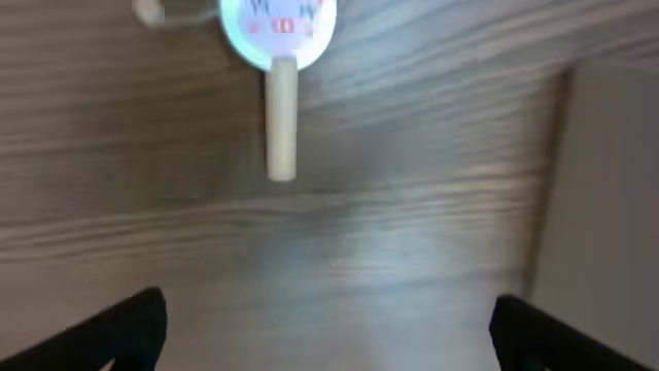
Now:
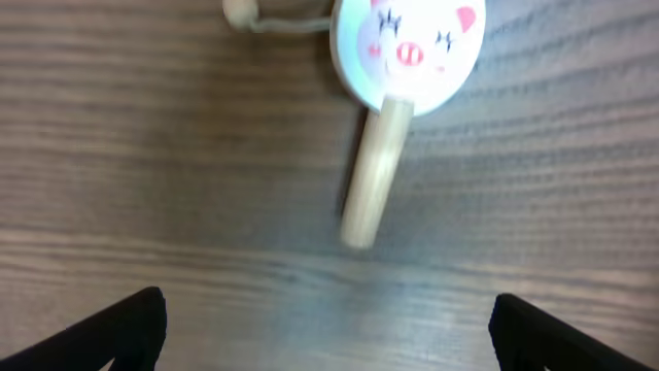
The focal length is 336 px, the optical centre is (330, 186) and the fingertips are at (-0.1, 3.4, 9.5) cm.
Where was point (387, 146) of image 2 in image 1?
[284, 97]
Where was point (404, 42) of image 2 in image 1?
[275, 16]
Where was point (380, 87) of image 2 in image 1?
[267, 53]
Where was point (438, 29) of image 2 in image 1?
[299, 3]
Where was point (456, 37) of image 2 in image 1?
[315, 8]
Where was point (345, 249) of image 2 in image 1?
[277, 187]
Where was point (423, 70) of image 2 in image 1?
[296, 35]
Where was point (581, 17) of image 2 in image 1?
out of view
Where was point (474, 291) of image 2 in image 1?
[386, 202]
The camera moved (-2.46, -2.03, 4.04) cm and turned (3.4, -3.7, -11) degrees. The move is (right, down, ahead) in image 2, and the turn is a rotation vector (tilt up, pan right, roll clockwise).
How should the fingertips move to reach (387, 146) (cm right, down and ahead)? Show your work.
In image 1: (284, 97)
Lens distortion: small
With the camera's turn undone = (284, 97) rotated by (-3.4, 3.7, 11) degrees = (322, 113)
Disparity in x = 322 - 387 = -65 px
Pixels from centre = 322 - 330 = -8 px
Depth = (focal length * move right - pixels from centre * move ahead) / disparity = (336 * (-2.46) - (-8) * 4.04) / (-65) = (-826.56 - (-32.32)) / (-65) = -794.24 / (-65) = 12.2 cm
Right of the camera = (x - centre x) * depth / focal length = (387 - 330) * 12.2 / 336 = 2.1 cm
Down from the camera = (y - centre y) * depth / focal length = (146 - 186) * 12.2 / 336 = -1.5 cm
Offset = (right, down, depth) - fingertips = (2.1, -1.5, 12.2) - (-0.1, 3.4, 9.5) = (2.2, -4.9, 2.7) cm
Between the fingers? no
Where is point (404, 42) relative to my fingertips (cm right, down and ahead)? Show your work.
In image 1: (275, 16)
Lens distortion: small
With the camera's turn undone = (275, 16) rotated by (-3.4, 3.7, 11) degrees = (329, 36)
Disparity in x = 329 - 404 = -75 px
Pixels from centre = 329 - 330 = -1 px
Depth = (focal length * move right - pixels from centre * move ahead) / disparity = (336 * (-2.46) - (-1) * 4.04) / (-75) = (-826.56 - (-4.04)) / (-75) = -822.52 / (-75) = 11.0 cm
Right of the camera = (x - centre x) * depth / focal length = (404 - 330) * 11.0 / 336 = 2.4 cm
Down from the camera = (y - centre y) * depth / focal length = (42 - 186) * 11.0 / 336 = -4.7 cm
Offset = (right, down, depth) - fingertips = (2.4, -4.7, 11.0) - (-0.1, 3.4, 9.5) = (2.5, -8.1, 1.5) cm
Between the fingers? no
